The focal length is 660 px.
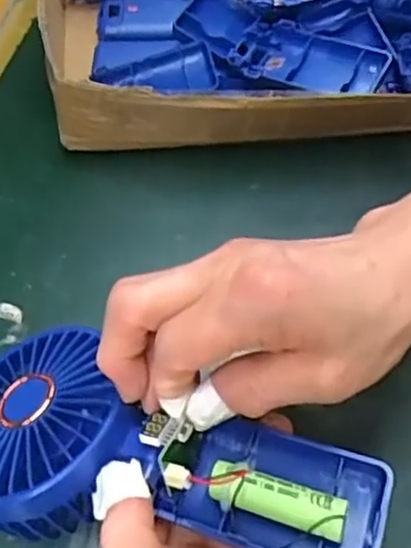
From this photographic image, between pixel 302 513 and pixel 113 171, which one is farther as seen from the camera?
pixel 113 171

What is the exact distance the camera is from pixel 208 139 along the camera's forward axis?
1.327 ft

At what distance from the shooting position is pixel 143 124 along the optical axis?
38.5 centimetres

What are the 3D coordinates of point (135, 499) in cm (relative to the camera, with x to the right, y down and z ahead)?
(-2.5, 7.8, 23.4)

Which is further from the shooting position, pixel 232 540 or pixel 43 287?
pixel 43 287

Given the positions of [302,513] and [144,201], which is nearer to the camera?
[302,513]

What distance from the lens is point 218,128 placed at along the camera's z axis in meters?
0.390

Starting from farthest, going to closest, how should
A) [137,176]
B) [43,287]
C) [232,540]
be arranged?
[137,176], [43,287], [232,540]

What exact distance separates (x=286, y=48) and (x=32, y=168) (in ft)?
0.597

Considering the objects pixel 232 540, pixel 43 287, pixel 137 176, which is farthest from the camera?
pixel 137 176

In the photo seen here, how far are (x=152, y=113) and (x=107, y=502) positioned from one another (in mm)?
219

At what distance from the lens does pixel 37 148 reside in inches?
16.06

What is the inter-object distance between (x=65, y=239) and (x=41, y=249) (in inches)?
0.60

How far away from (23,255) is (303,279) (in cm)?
20.4

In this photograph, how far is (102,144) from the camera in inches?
15.89

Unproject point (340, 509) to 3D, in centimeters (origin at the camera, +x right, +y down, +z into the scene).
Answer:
(4.5, 7.9, 23.6)

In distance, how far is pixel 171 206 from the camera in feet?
1.300

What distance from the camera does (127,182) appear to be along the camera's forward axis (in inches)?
15.83

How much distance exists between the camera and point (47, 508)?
9.89 inches

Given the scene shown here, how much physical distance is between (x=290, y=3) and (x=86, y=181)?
0.597 ft

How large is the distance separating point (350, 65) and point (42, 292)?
23.1cm

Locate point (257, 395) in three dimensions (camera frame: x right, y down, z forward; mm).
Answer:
(18, 43, 245)

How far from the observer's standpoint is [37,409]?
0.889 ft
